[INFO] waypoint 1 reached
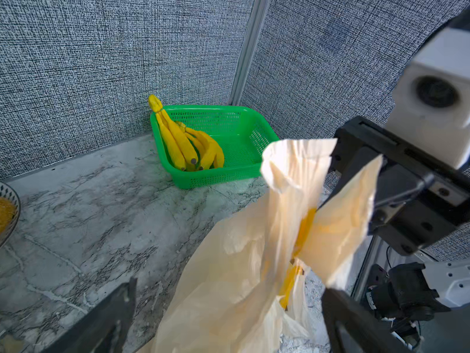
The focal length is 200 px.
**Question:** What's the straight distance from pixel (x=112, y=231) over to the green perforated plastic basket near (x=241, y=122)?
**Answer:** Around 512 mm

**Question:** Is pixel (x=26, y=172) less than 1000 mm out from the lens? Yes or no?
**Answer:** Yes

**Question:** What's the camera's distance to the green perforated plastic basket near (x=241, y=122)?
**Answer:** Around 714 mm

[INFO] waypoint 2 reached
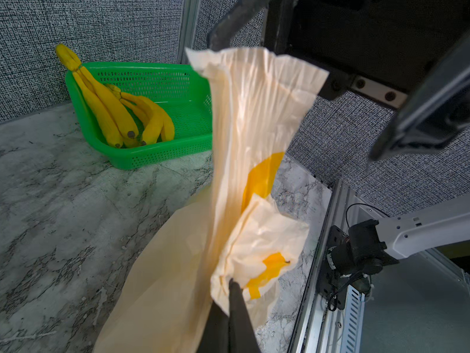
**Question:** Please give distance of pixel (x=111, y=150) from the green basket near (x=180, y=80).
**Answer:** Around 329 mm

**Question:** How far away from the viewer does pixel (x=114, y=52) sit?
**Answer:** Around 525 mm

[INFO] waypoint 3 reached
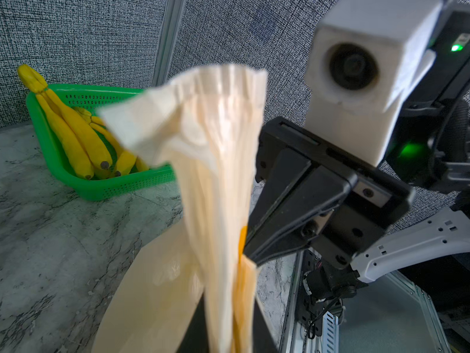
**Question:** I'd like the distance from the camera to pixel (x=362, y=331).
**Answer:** Around 520 mm

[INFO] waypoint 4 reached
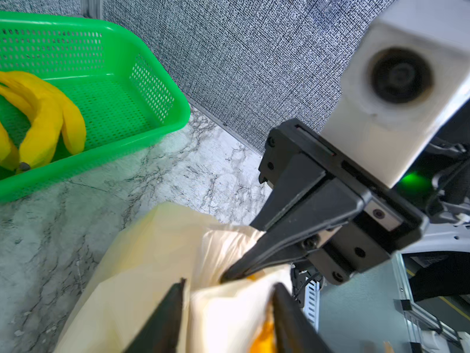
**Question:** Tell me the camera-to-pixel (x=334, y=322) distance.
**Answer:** Around 476 mm

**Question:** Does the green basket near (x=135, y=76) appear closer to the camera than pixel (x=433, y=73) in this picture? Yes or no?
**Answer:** No

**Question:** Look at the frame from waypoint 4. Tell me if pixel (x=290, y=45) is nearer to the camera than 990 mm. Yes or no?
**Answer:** Yes

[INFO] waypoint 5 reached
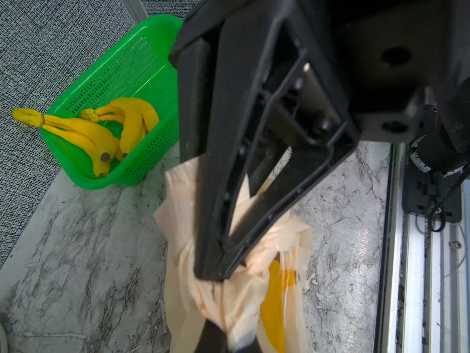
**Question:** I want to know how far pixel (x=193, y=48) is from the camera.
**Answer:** Around 71 mm

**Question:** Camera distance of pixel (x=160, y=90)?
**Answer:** Around 495 mm

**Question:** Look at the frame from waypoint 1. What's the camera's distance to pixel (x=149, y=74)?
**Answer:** Around 550 mm

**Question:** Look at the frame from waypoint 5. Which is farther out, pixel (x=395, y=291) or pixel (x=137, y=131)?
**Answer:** Pixel (x=137, y=131)

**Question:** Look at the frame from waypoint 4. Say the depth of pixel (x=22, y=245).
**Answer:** Around 247 mm

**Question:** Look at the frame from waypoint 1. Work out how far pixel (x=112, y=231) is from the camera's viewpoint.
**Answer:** Around 401 mm

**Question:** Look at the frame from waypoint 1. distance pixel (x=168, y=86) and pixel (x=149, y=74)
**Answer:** Around 76 mm

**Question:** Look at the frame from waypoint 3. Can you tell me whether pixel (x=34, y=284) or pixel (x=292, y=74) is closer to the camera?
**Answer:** Pixel (x=34, y=284)

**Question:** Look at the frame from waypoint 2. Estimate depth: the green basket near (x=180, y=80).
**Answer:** Around 570 mm

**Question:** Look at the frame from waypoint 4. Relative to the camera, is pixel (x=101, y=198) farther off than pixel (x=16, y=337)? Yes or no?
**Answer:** Yes

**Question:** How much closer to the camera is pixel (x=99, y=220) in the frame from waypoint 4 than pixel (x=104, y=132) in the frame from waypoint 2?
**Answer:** 58 mm

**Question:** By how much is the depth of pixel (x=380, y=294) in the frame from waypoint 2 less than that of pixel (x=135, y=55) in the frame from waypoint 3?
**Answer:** 81 mm

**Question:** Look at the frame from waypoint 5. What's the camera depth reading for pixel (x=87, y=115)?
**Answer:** Around 425 mm

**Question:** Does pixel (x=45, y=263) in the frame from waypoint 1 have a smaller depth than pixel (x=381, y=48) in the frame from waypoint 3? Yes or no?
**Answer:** No

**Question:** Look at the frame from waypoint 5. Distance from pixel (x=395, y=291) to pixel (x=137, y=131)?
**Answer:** Around 488 mm

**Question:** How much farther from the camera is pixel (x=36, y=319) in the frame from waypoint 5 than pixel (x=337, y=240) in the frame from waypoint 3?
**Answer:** 203 mm

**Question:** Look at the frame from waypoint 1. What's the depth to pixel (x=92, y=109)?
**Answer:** Around 489 mm

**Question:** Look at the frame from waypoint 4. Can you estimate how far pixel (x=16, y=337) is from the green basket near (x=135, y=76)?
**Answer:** Around 454 mm

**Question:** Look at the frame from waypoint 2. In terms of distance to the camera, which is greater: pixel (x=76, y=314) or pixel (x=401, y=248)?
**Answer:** Pixel (x=401, y=248)

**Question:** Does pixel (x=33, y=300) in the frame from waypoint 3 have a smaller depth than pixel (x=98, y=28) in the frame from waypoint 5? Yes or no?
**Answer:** Yes

